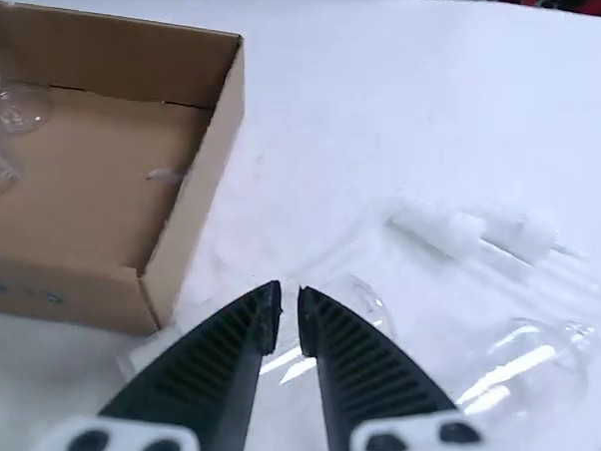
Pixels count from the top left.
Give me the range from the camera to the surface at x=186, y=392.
about 90 mm
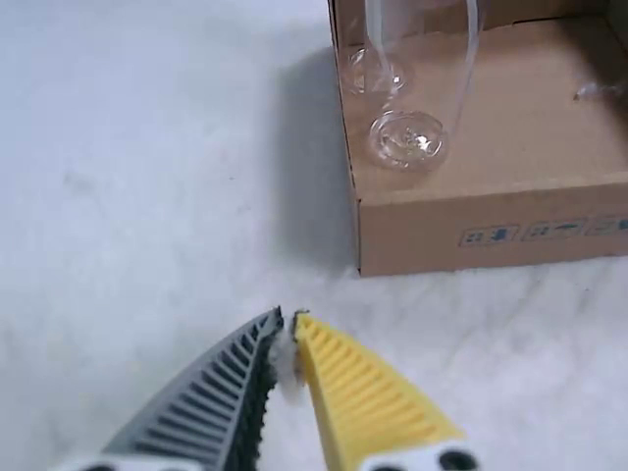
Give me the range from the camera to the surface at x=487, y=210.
about 166 mm
